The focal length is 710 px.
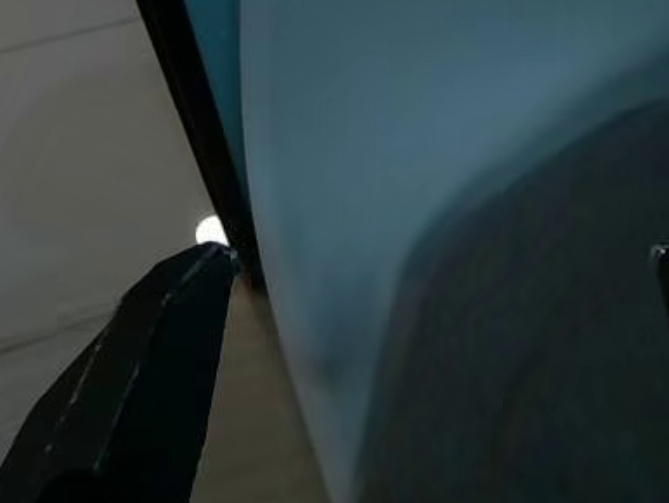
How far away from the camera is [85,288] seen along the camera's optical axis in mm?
883

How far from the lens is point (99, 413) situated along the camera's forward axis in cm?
7.4

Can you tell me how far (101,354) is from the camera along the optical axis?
0.082m

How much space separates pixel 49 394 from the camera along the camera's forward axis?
79 millimetres

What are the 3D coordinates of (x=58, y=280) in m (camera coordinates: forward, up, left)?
(0.895, -0.033, 0.334)

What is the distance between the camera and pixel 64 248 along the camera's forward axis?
0.915m

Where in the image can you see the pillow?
(652, 366)

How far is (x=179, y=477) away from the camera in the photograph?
0.090 meters

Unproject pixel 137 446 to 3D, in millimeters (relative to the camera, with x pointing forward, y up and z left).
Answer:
(77, -20, 20)

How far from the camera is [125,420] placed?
0.075m

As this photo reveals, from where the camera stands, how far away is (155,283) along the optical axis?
93 mm
